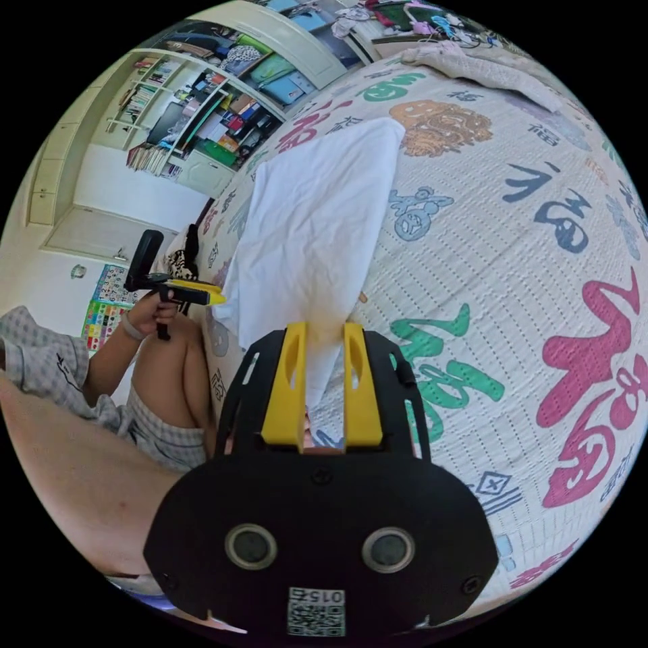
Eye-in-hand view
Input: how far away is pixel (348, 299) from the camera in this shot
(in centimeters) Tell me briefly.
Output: Relative to the camera, pixel (348, 299) sits at a depth of 17.5 cm.
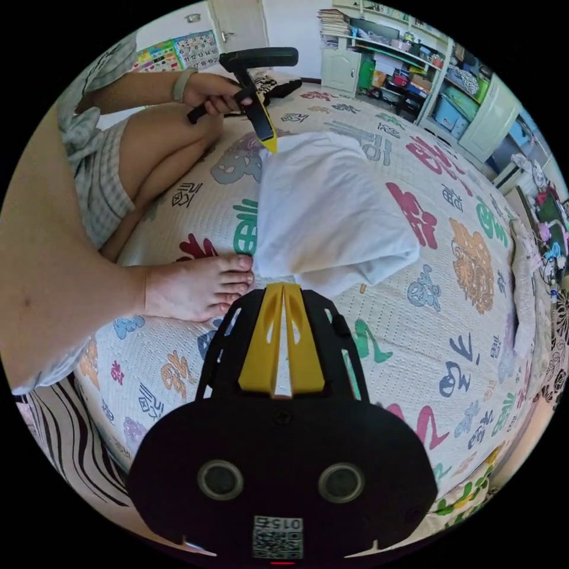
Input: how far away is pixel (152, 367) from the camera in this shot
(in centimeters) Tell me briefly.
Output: Relative to the camera, pixel (152, 367) sits at a depth of 20.5 cm.
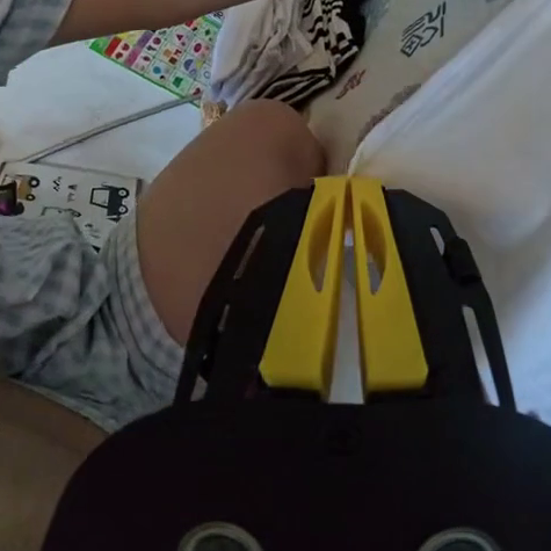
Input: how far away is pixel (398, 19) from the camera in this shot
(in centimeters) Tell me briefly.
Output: Relative to the camera, pixel (398, 19) sits at a depth of 27.6 cm.
